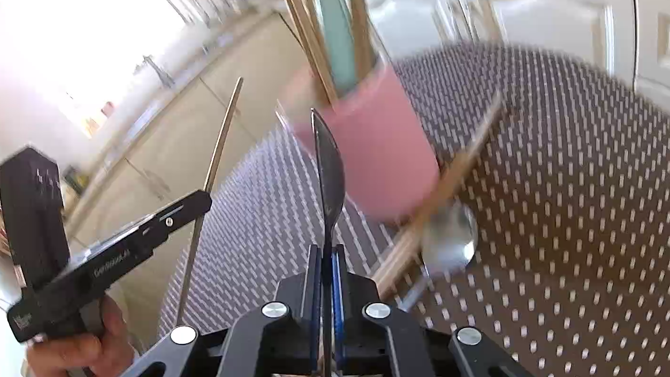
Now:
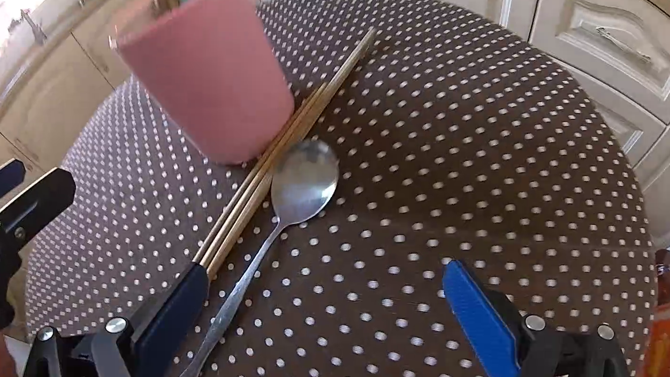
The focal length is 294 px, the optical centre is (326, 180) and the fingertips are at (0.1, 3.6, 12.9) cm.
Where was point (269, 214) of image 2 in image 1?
[419, 267]
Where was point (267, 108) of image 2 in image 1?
[418, 176]
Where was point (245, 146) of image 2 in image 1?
[400, 207]
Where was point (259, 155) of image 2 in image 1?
[410, 213]
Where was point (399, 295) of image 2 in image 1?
[519, 338]
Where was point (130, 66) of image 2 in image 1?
[298, 137]
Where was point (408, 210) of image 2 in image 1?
[530, 263]
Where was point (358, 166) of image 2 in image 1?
[494, 229]
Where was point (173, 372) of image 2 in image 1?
out of view
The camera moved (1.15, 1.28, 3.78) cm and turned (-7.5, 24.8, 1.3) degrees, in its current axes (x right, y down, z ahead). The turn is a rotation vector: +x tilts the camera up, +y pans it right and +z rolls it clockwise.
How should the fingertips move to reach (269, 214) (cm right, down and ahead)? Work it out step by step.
Same point in image 1: (419, 267)
Lens distortion: too large to triangulate
Estimated depth ≈ 16.7 cm
Right of the camera = (x - centre x) × depth / focal length = (269 - 326) × 16.7 / 294 = -3.2 cm
Down from the camera = (y - centre y) × depth / focal length = (214 - 180) × 16.7 / 294 = 1.9 cm
From the fingertips = (right, down, depth) - fingertips = (-3.2, 1.9, 16.7) - (0.1, 3.6, 12.9) = (-3.3, -1.7, 3.8) cm
Between the fingers? no
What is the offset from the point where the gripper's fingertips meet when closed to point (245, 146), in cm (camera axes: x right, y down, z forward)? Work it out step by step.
Same point in image 1: (400, 207)
Lens distortion: too large to triangulate
Estimated depth ≈ 18.0 cm
Right of the camera ≈ -5.1 cm
Down from the camera ≈ -2.2 cm
From the fingertips = (right, down, depth) - fingertips = (-5.1, -2.2, 18.0) - (0.1, 3.6, 12.9) = (-5.2, -5.8, 5.1) cm
Between the fingers? no
